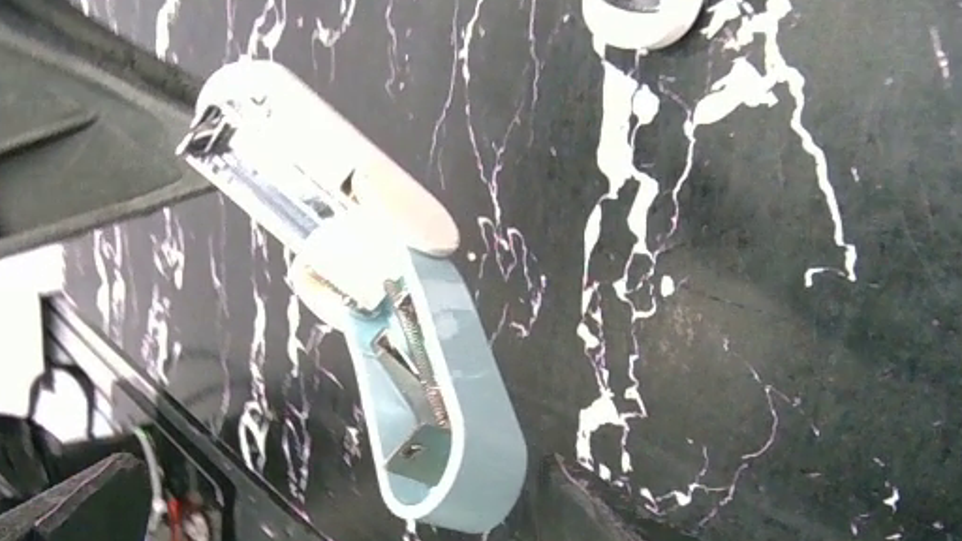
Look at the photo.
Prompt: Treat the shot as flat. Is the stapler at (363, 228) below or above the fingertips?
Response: above

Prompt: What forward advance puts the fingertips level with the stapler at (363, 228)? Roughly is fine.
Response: 45 mm

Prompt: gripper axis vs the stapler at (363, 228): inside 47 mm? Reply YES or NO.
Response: YES

